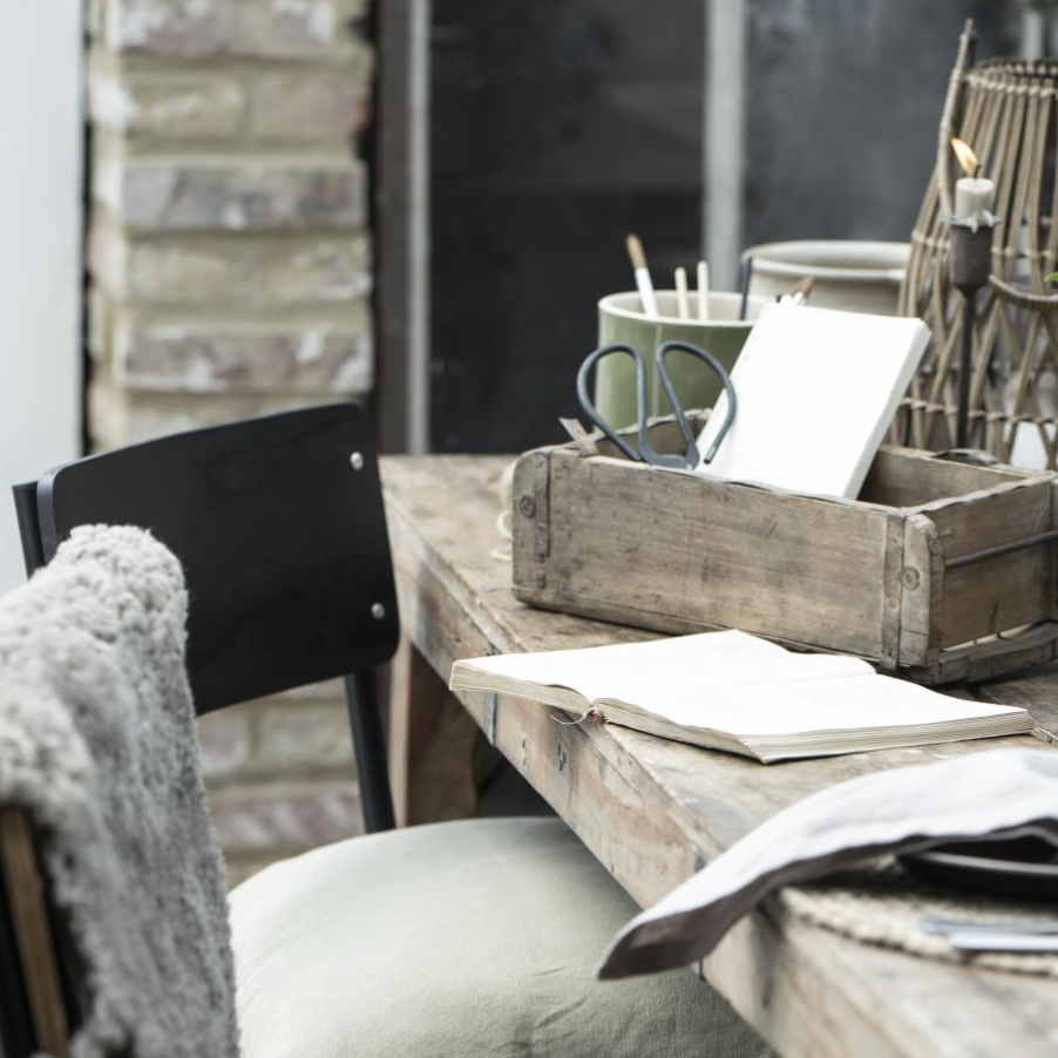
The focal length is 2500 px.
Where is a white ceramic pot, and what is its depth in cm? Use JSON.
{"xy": [833, 272], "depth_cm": 163.8}
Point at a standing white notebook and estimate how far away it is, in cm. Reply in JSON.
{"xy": [815, 398], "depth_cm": 145.1}
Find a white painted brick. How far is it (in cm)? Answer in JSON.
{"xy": [243, 357], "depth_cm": 200.4}
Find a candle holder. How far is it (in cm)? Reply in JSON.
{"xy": [968, 286], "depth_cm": 149.3}
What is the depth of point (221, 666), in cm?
151.9
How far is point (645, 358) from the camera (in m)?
1.557
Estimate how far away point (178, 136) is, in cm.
196.7
